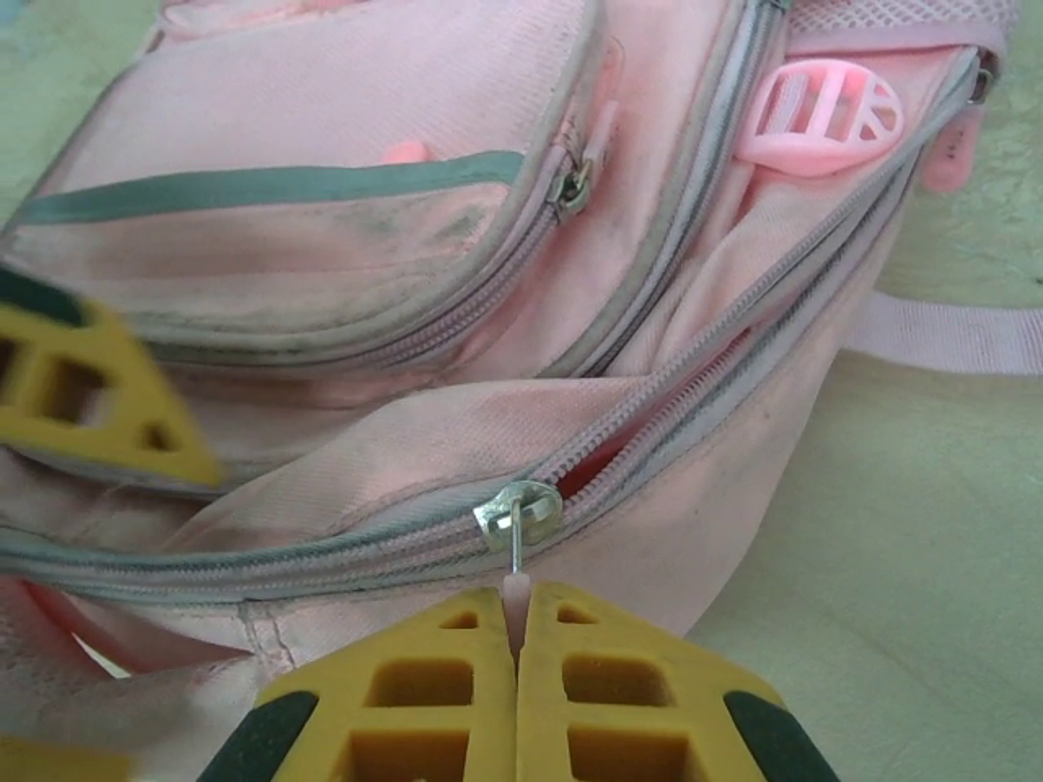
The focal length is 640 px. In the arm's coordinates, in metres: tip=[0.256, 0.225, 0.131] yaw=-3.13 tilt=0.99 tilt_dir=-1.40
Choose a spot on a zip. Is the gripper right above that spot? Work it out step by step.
Zip: pixel (447, 546)
Spot straight below the gripper: (619, 682)
Gap right in the image ≈ -0.013 m
Gap up in the image ≈ 0.012 m
Image right, in the arm's axes = (cos(yaw), sin(yaw)) = (cos(-3.13), sin(-3.13)) = (-1.000, -0.012)
Image up, in the arm's axes = (-sin(yaw), cos(yaw)) = (0.012, -1.000)
Move = gap right × image right + gap up × image up = -0.013 × (-1.000, -0.012) + 0.012 × (0.012, -1.000) = (0.013, -0.012) m
Target = tip + move = (0.256, 0.225) + (0.013, -0.012) = (0.269, 0.213) m
Distance to move = √(0.013² + (-0.012)²) = 0.018 m
Lined up (within 0.02 m)? 0.018 < 0.02, so yes
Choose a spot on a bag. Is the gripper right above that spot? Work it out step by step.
Bag: pixel (462, 264)
Spot straight below the gripper: (619, 682)
Gap right in the image ≈ -0.016 m
Gap up in the image ≈ 0.076 m
Image right, in the arm's axes = (cos(yaw), sin(yaw)) = (cos(-3.13), sin(-3.13)) = (-1.000, -0.012)
Image up, in the arm's axes = (-sin(yaw), cos(yaw)) = (0.012, -1.000)
Move = gap right × image right + gap up × image up = -0.016 × (-1.000, -0.012) + 0.076 × (0.012, -1.000) = (0.017, -0.076) m
Target = tip + move = (0.256, 0.225) + (0.017, -0.076) = (0.273, 0.149) m
Distance to move = √(0.017² + (-0.076)²) = 0.078 m
Lined up (within 0.02 m)? 0.078 ≥ 0.02, so no
